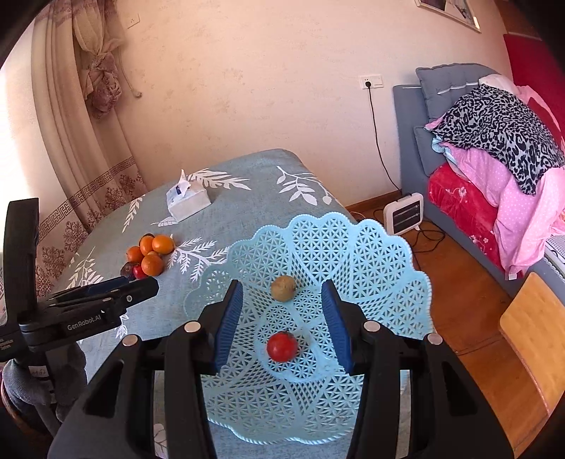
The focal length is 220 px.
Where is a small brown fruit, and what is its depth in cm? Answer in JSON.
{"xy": [283, 288], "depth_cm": 21.8}
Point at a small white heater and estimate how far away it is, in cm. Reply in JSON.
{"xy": [404, 213], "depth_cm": 116.9}
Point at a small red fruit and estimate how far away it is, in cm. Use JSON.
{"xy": [282, 346], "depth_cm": 16.1}
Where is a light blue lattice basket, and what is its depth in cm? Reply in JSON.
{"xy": [370, 254], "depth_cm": 19.5}
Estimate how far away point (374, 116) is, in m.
1.195
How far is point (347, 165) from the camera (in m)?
1.358
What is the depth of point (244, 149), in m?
1.196
